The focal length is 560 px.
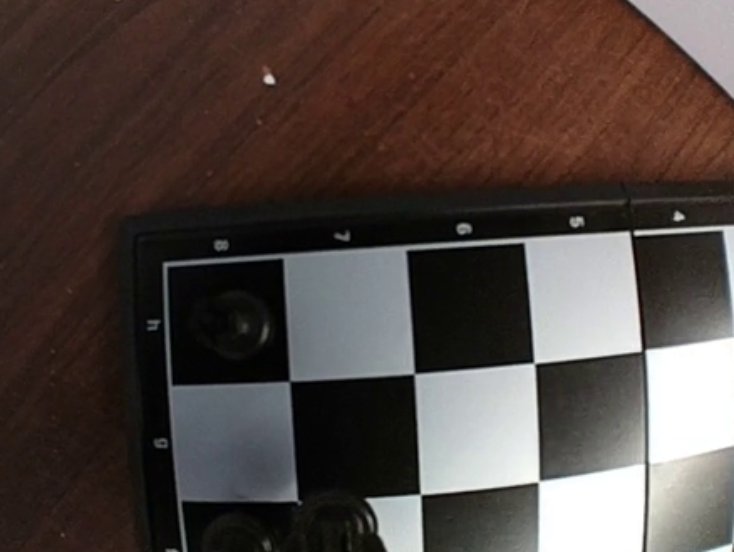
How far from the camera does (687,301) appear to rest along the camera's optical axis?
0.143 metres

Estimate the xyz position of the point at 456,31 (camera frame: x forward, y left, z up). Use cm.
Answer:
(16.8, -3.0, 7.8)

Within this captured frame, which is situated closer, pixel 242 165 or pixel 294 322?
pixel 294 322

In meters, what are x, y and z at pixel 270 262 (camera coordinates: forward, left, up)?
(0.144, 0.025, 0.003)

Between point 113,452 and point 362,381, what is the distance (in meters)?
0.082

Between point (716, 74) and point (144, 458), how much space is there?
218 millimetres

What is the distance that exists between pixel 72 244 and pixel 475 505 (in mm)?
141

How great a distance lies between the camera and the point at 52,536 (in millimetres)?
151

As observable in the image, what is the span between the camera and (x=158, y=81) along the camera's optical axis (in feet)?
0.546

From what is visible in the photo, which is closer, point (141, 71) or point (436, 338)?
point (436, 338)

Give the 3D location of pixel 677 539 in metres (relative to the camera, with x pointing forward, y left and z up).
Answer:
(0.136, -0.091, -0.076)

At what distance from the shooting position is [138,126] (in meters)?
0.165

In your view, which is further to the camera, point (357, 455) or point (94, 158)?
point (94, 158)

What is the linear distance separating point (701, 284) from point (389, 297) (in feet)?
0.298

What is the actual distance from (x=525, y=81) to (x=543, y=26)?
2.3 centimetres

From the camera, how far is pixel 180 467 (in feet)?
0.452

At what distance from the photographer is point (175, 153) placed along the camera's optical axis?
164 millimetres

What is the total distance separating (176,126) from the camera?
0.165 metres

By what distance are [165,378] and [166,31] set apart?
11.3 centimetres

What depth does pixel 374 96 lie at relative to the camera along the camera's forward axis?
6.53 inches

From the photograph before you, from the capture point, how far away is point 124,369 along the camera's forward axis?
14.1cm
